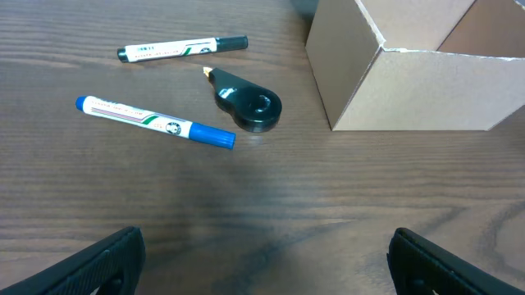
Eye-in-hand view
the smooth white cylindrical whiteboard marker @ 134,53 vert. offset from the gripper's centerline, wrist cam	Up by 4 cm.
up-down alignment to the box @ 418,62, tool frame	Up by 4 cm.
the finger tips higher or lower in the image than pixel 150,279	Higher.
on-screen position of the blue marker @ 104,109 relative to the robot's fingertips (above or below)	Above.
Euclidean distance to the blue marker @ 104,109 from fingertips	20 cm.
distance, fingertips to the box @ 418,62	18 cm.
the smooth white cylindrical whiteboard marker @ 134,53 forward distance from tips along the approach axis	21 cm.
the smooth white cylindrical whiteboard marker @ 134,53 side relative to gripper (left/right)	Left.
